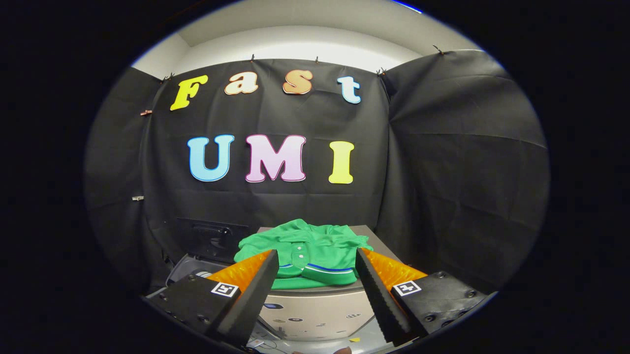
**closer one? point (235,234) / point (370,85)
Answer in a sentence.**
Point (235,234) is closest.

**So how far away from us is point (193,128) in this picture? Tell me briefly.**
Roughly 759 millimetres.

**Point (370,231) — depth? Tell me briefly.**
Maybe 477 millimetres.

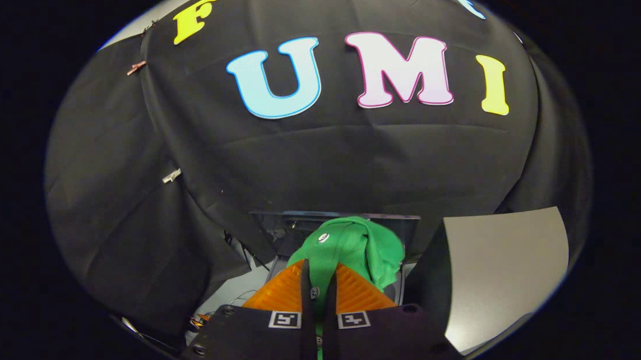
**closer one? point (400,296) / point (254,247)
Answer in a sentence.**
Point (400,296) is closest.

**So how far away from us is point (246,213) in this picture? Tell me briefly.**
Roughly 976 millimetres.

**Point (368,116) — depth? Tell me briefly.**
Maybe 600 millimetres.

